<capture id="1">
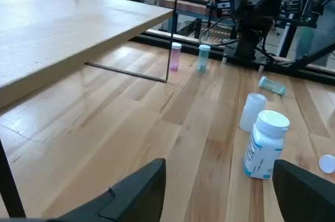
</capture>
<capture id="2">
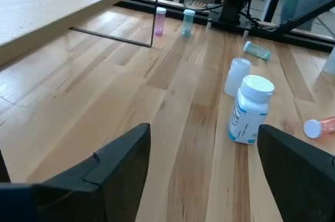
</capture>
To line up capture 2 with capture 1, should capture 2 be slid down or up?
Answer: Down
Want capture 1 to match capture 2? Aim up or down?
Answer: Down
